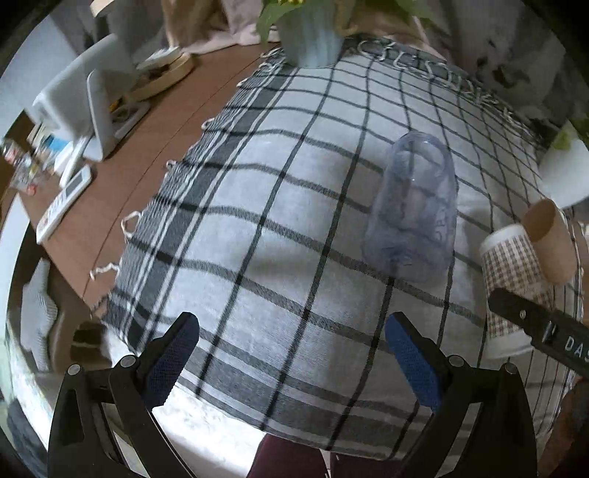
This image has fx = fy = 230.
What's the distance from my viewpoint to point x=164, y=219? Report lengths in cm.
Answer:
20.0 centimeters, roughly.
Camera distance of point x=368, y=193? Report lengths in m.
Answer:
Around 0.201 meters.
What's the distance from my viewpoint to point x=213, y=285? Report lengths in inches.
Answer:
Approximately 7.0 inches.
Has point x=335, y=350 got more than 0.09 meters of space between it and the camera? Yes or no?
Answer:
yes
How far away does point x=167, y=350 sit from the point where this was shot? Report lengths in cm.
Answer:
Point x=167, y=350 sits about 7.3 centimeters away.
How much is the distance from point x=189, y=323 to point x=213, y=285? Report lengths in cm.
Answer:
~8.4 centimeters
